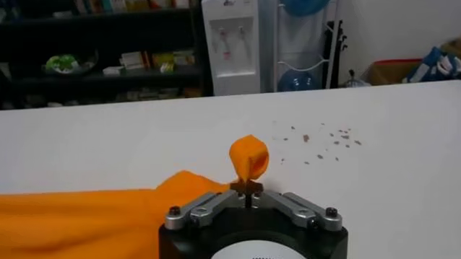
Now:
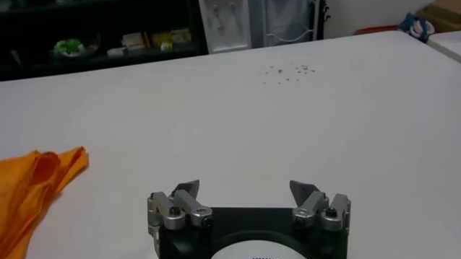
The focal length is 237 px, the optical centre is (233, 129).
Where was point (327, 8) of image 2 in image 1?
[345, 37]
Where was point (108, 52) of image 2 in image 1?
[104, 71]
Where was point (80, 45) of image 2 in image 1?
[74, 62]
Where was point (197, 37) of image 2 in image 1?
[201, 60]
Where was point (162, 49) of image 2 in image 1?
[162, 71]
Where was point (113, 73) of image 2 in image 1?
[73, 115]
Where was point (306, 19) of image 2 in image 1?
[321, 48]
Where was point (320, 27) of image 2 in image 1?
[336, 58]
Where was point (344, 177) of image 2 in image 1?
out of view
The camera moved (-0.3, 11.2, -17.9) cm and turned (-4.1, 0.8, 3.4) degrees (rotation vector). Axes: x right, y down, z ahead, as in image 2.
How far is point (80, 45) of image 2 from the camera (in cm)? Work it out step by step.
Match in image 1: (74, 62)
Lens distortion: small
With the camera's turn undone = (74, 62) rotated by (4.1, -0.8, -3.4) degrees = (61, 53)
Disparity in x = 61 - 80 = -19 px
Pixels from centre = 61 - 233 = -172 px
Depth = (focal length * move right - pixels from centre * move ahead) / disparity = (237 * (-0.3) - (-172) * (-17.9)) / (-19) = (-71.1 - 3078.8) / (-19) = -3149.9 / (-19) = 165.8 cm
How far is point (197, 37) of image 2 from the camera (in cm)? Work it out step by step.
Match in image 1: (201, 60)
Lens distortion: small
With the camera's turn undone = (201, 60) rotated by (4.1, -0.8, -3.4) degrees = (192, 43)
Disparity in y = 43 - 37 = 6 px, too small to triangulate
Estimated depth ~ 177.0 cm
